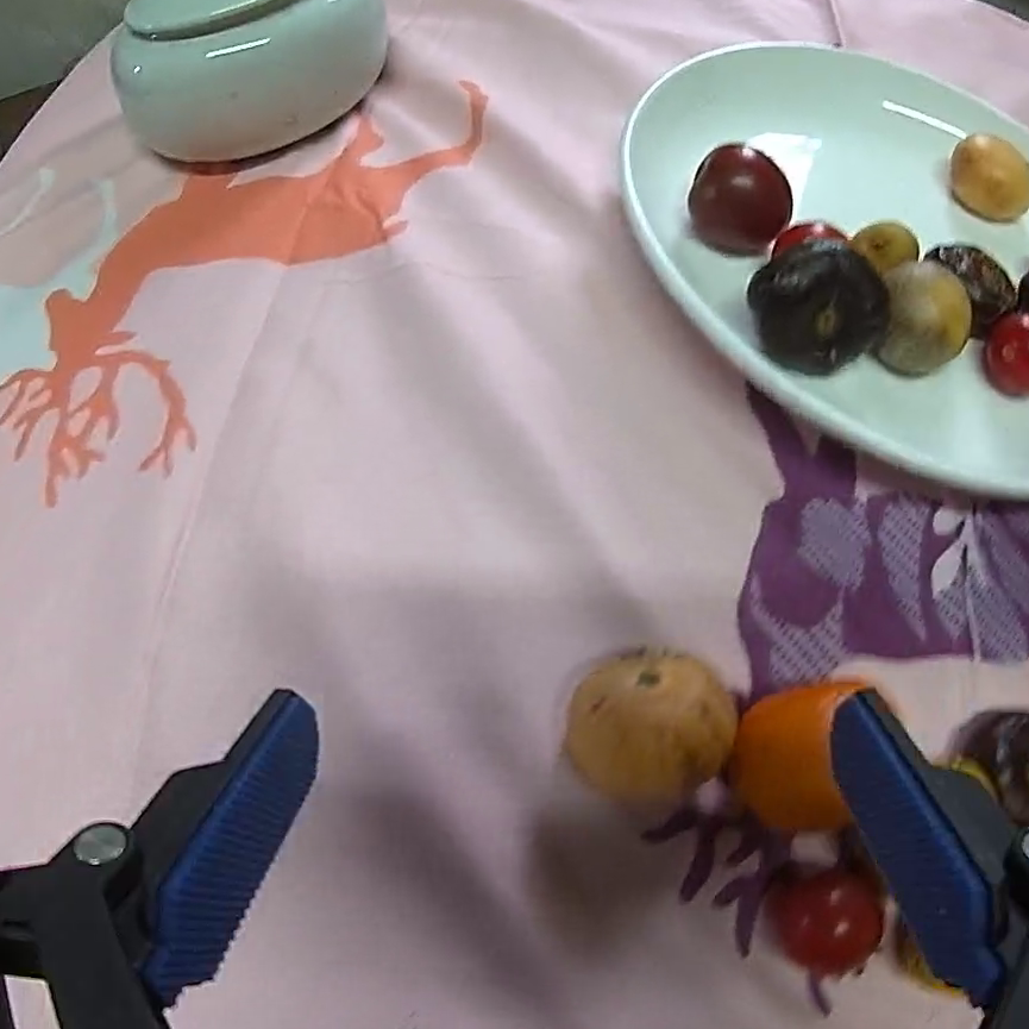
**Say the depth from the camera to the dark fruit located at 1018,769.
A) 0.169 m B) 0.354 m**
A)

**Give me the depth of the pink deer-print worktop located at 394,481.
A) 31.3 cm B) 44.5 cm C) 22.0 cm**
C)

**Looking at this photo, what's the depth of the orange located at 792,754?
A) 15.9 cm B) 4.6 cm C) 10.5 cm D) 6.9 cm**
A)

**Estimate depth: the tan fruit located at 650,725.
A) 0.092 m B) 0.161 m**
B)

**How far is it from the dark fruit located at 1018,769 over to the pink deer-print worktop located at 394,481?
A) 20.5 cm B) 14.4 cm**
A)

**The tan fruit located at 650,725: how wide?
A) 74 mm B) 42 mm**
B)

